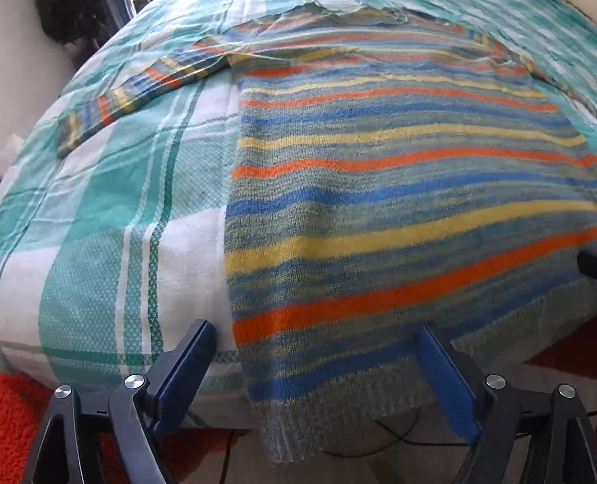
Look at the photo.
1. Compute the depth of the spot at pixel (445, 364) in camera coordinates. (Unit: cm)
approx. 7.7 cm
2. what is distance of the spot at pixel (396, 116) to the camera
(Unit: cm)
approx. 18.4 cm
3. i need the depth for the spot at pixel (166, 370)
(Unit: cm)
approx. 7.5 cm
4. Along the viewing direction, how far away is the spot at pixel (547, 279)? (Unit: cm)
approx. 11.5 cm
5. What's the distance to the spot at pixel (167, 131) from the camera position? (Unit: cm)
approx. 21.3 cm
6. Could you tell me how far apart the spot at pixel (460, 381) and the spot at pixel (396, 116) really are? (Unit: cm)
approx. 18.1 cm
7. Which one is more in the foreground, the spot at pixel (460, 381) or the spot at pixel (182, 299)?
the spot at pixel (460, 381)
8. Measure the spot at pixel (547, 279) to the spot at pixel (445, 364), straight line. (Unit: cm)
approx. 10.6 cm
